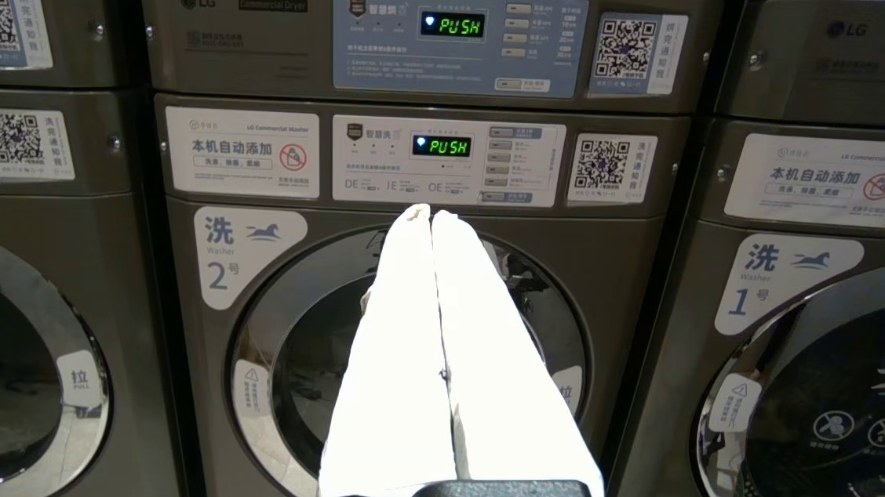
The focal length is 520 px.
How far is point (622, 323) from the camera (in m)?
0.75
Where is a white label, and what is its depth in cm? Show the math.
Position in the image: (245, 151)
Opposite edges: (170, 148), (319, 156)
Size in pixels = sqrt((319 - 170)**2 + (156 - 148)**2) = 149 px
Actual size ~ 18.5 cm
Depth = focal length * actual size / size in pixels = 520 * 18.5 / 149 = 64.6 cm
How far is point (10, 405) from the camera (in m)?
0.81
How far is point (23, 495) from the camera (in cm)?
86.0
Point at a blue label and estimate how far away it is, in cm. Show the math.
Position in the image: (423, 41)
Opposite edges: (334, 37), (581, 49)
Size in pixels = sqrt((581 - 334)**2 + (49 - 37)**2) = 247 px
Actual size ~ 27.7 cm
Depth = focal length * actual size / size in pixels = 520 * 27.7 / 247 = 58.3 cm
